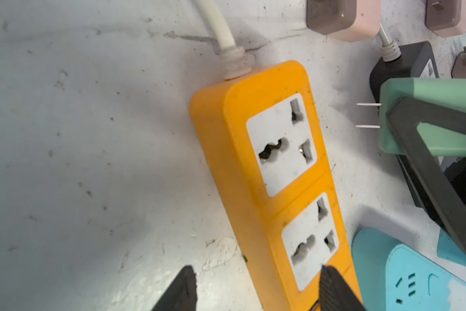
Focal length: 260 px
> Does the orange socket strip located at x=225, y=104 lie closer than 79 mm to the tips of the claw?
(1) Yes
(2) No
1
> Determine the lateral and vertical displacement of the end effector required to align it with the green plug located at x=454, y=94 in the end effector's frame.
(1) right 105 mm / down 41 mm
(2) right 105 mm / up 41 mm
(3) left 105 mm / down 41 mm
(4) left 105 mm / up 41 mm
2
> What advance is still needed to bring the fingertips level with the green plug located at x=454, y=94?
(1) 30 mm
(2) 73 mm
(3) 47 mm
(4) 113 mm
2
